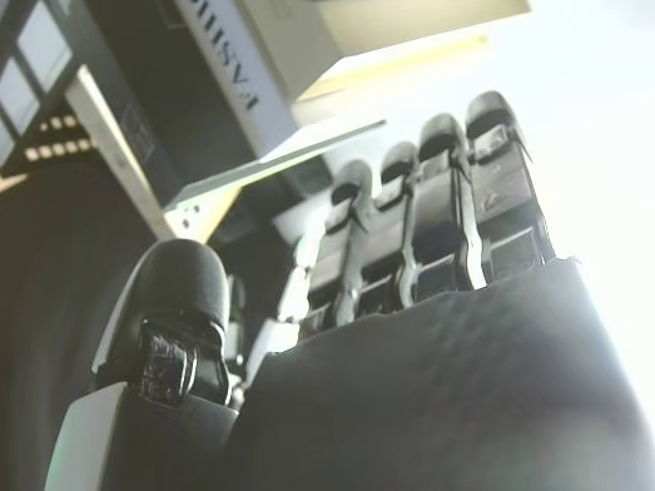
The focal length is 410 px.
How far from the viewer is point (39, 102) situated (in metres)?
0.384

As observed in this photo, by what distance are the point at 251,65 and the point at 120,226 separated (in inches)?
37.07

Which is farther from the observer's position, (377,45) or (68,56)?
(68,56)

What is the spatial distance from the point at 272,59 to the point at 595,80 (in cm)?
30.3

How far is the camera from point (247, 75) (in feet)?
0.563

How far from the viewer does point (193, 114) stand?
0.180 m

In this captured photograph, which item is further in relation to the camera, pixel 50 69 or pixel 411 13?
pixel 50 69

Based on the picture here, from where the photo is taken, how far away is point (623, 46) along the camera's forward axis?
312 mm

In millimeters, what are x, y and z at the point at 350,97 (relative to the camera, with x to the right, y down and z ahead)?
(10, -66, 186)

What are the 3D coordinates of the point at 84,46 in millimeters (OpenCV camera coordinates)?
(-102, -83, 179)

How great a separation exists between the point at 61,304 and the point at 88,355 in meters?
0.123

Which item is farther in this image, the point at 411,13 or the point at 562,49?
the point at 562,49

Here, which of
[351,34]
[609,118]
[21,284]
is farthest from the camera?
[21,284]

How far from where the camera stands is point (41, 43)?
0.353 metres

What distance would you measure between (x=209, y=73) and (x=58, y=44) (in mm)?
245

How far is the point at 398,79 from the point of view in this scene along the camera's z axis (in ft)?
0.676

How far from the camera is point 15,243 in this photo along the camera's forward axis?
89.7 cm

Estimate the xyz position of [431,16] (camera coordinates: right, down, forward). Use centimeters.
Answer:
(4.4, -9.6, 17.6)

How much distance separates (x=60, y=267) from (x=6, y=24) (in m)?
0.683

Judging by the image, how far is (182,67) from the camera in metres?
0.181

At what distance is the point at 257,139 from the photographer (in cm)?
18.5

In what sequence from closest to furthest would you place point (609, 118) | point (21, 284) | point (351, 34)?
point (351, 34) < point (609, 118) < point (21, 284)

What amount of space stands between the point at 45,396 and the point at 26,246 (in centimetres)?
32.1
